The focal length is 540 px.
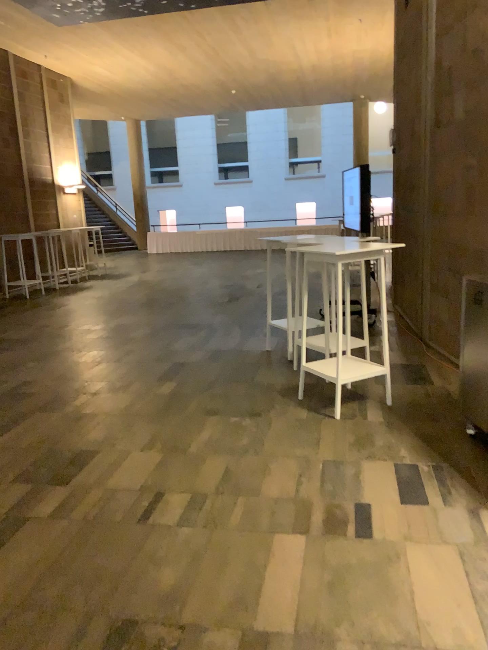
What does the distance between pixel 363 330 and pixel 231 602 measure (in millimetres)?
2870

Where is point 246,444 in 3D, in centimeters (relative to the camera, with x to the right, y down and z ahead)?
(2, 81, 346)

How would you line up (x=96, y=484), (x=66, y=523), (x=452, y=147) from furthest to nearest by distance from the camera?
(x=452, y=147) > (x=96, y=484) > (x=66, y=523)

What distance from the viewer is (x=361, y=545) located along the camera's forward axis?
2.38m

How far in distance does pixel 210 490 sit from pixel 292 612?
986 millimetres

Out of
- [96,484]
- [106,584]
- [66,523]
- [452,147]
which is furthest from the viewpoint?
[452,147]

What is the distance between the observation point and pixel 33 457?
3412 mm

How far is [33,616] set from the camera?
2.04 meters

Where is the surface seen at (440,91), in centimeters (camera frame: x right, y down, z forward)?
(171, -197, 470)

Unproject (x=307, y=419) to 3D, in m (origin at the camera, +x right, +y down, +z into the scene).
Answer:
(0.46, 0.72, 3.82)

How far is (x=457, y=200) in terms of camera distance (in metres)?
4.55

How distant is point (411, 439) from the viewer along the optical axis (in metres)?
3.41

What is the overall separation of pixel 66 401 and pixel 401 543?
292 centimetres

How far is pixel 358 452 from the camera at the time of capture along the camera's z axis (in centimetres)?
329

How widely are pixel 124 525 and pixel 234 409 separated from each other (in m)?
1.56

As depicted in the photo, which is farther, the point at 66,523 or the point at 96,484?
the point at 96,484

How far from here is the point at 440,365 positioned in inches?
190

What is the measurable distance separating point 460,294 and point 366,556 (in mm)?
2851

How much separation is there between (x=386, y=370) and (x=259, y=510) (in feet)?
5.52

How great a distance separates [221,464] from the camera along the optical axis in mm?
3207

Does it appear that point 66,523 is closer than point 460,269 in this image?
Yes

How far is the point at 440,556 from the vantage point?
229cm
